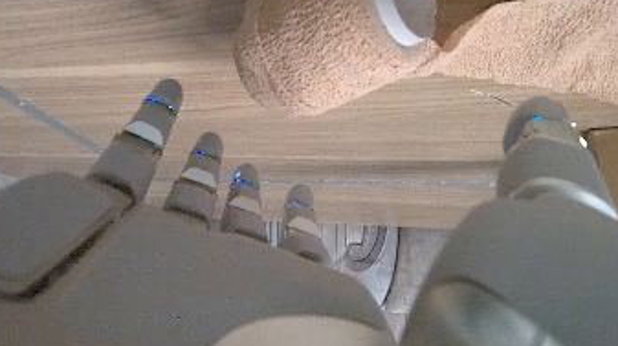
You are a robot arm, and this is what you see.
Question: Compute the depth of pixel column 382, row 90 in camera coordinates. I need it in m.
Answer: The camera is 0.279 metres from pixel column 382, row 90.

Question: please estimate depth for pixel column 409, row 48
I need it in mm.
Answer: I'd estimate 138 millimetres.

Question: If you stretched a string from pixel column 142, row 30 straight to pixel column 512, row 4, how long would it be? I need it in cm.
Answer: Just about 19.4 centimetres.

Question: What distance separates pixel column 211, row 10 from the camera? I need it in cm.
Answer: It's roughly 20.7 centimetres from the lens.

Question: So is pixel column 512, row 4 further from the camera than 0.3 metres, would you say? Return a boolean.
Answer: False

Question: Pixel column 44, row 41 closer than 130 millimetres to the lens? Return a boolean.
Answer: False

